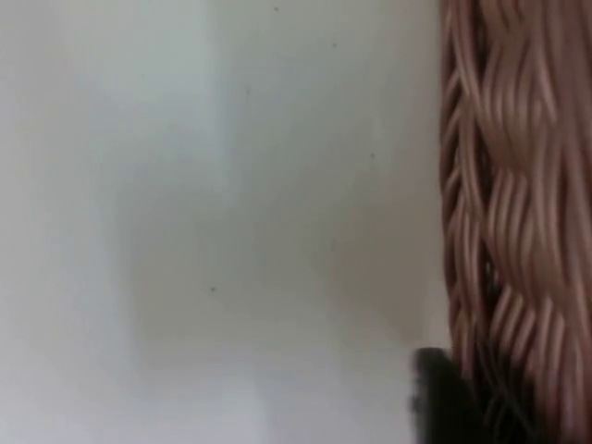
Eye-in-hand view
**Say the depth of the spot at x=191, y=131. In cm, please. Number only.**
11.8

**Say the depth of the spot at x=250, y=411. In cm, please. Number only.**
13.4

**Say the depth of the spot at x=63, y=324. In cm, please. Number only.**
11.7

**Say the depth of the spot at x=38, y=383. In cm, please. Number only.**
11.8

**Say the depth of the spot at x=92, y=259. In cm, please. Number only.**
11.6

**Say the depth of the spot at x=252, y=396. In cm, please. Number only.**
13.4

